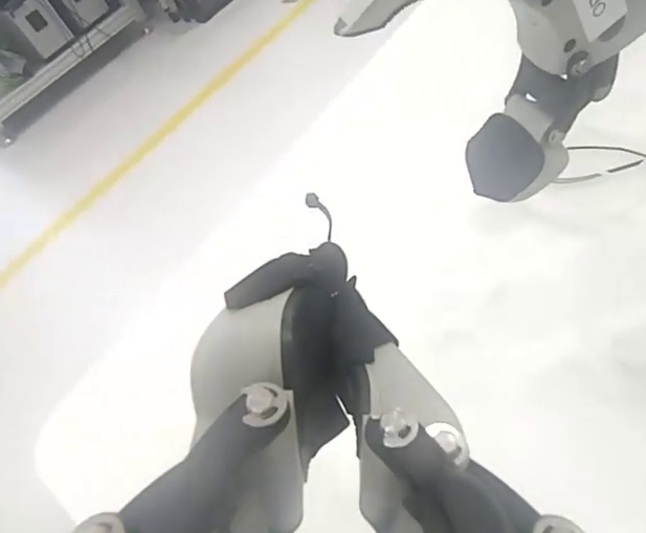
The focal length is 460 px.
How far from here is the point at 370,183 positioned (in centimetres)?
51.1

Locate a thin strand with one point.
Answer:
(613, 148)

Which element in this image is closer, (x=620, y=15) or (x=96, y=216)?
(x=620, y=15)

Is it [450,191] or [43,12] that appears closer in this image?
[450,191]

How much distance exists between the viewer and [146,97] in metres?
2.551

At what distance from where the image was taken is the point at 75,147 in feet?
8.118

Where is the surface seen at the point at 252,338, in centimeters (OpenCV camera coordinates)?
(-1.7, 1.8, 10.9)

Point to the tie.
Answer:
[312,201]

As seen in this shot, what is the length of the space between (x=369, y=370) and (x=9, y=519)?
1.527 m

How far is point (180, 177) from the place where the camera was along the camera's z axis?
6.413 ft

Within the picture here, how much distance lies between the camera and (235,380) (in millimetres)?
104

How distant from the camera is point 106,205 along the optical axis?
2.022m

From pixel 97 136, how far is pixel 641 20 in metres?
2.633

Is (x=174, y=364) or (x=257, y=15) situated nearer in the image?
(x=174, y=364)

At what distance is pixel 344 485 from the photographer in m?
0.313

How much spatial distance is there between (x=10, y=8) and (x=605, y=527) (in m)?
3.466

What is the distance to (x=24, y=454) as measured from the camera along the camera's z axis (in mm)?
1316

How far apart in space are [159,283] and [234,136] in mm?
746

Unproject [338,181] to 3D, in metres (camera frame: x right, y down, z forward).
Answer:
(0.018, -0.091, 0.531)
